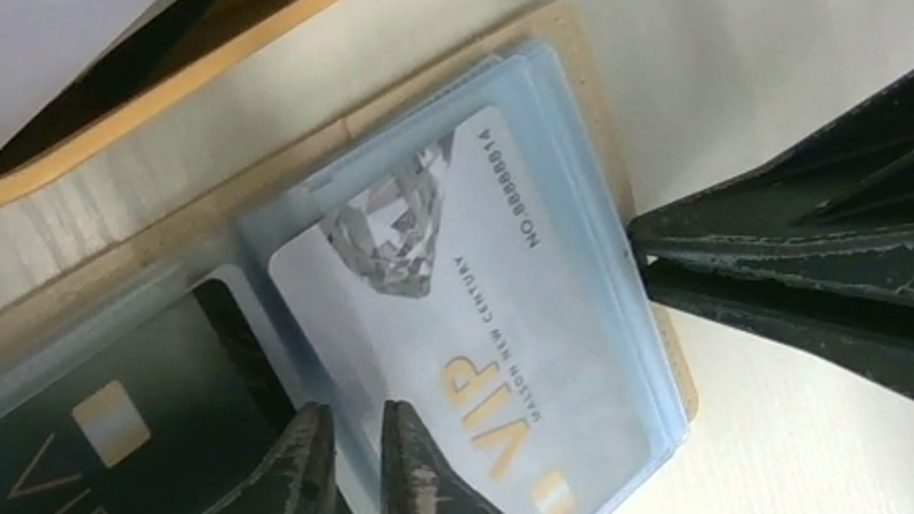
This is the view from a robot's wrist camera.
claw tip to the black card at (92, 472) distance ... 1.7 inches.
